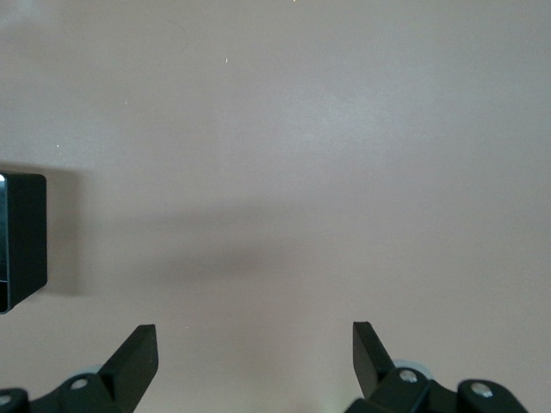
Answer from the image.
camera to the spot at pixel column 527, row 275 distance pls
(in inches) approximately 24.7 inches
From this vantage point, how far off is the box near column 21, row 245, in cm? approximately 57.0 centimetres
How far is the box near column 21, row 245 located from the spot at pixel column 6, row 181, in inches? approximately 4.6 inches
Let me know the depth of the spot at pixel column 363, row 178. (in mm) approximately 613 millimetres
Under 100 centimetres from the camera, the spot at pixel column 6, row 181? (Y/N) Y
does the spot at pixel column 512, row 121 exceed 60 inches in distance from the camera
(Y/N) N
